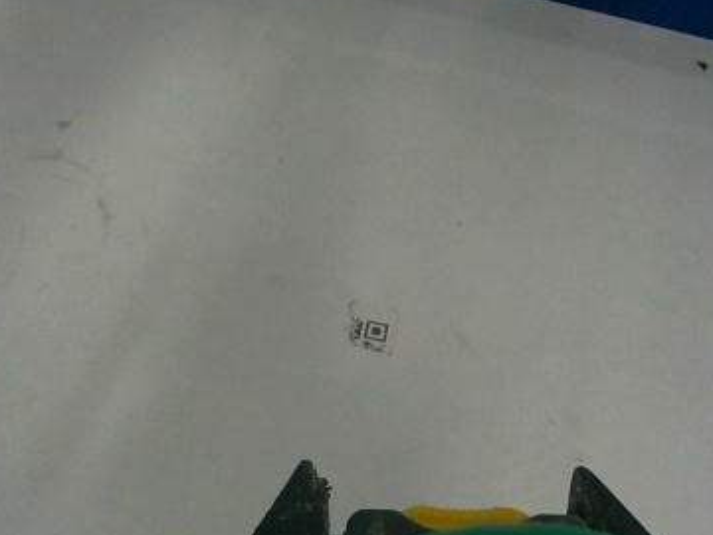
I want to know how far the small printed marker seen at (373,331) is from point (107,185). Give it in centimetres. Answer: Approx. 11.9 centimeters.
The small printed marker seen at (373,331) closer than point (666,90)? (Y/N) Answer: Y.
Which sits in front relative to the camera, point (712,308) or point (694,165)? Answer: Point (712,308).
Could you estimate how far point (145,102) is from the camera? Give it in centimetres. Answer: Approx. 33.9 centimeters.
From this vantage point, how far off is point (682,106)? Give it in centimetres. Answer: Approx. 37.4 centimeters.
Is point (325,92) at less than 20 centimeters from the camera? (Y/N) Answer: N.
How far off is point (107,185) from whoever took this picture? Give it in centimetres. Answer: Approx. 30.8 centimeters.
